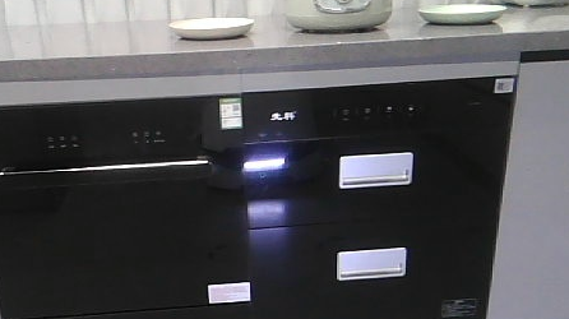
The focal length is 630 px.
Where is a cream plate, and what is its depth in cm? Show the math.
Location: (194, 27)
Endpoints: (171, 28), (250, 28)
Size in the image = 250 − 171 = 79 px
Actual size ≈ 17.5 cm
Distance from the camera = focal length × actual size ÷ size in the image = 630 × 17.5 ÷ 79 = 139.6 cm
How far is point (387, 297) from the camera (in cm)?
155.5
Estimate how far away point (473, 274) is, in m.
1.543
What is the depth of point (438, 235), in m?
1.490
